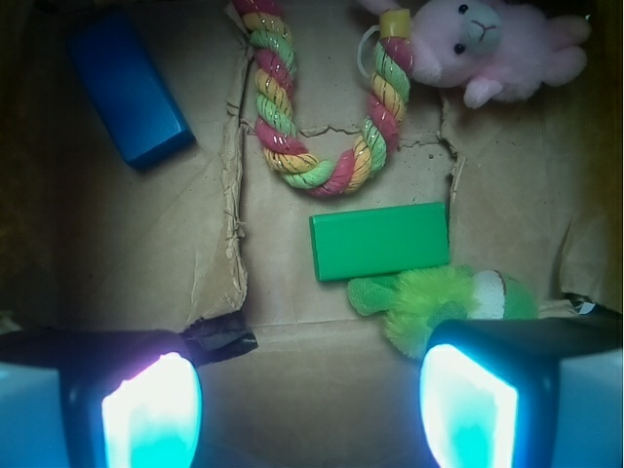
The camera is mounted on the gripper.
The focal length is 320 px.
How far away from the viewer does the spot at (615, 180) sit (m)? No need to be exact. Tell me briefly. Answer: The camera sees the spot at (615, 180) at a depth of 0.14 m.
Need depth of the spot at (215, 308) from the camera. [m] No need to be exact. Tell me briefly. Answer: From the lens, the spot at (215, 308) is about 0.12 m away.
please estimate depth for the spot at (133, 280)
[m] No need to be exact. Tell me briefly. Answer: Measured from the camera, the spot at (133, 280) is 0.15 m away.
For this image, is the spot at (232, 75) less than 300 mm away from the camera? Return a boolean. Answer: true
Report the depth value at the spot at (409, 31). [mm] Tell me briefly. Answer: The spot at (409, 31) is at a depth of 131 mm.
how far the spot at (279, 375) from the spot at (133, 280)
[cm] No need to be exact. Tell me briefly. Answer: From the spot at (279, 375) to the spot at (133, 280) it is 8 cm.
